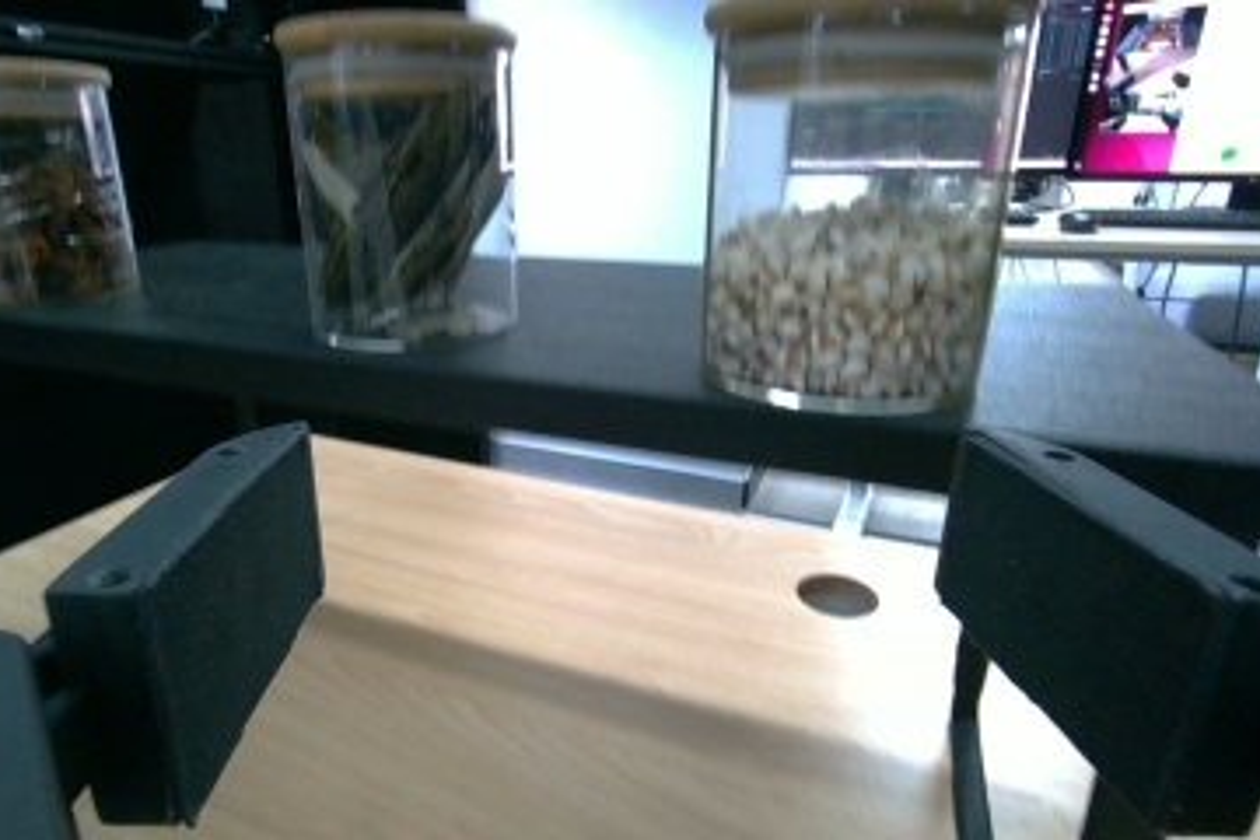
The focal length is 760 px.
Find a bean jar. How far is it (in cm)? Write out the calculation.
Position in the image: (855, 211)
Edge pixels: (712, 210), (1002, 210)
Size in pixels = 1002 - 712 = 290 px
Real size: about 5.8 cm
Depth = focal length * real size / size in pixels = 760 * 5.8 / 290 = 15.2 cm
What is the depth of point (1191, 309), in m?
2.495
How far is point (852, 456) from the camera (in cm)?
15.9
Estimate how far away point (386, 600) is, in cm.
48.2
